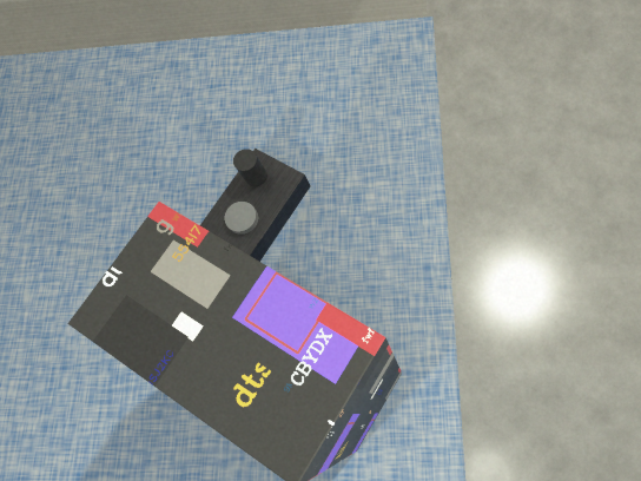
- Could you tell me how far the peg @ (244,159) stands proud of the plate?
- 0.036 metres
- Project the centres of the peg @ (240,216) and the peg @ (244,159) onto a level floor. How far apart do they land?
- 0.048 metres
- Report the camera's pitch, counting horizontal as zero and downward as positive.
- 68°
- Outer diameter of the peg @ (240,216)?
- 0.032 metres
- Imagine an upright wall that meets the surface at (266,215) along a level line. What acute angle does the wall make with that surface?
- 89°
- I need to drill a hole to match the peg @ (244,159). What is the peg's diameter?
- 0.024 metres
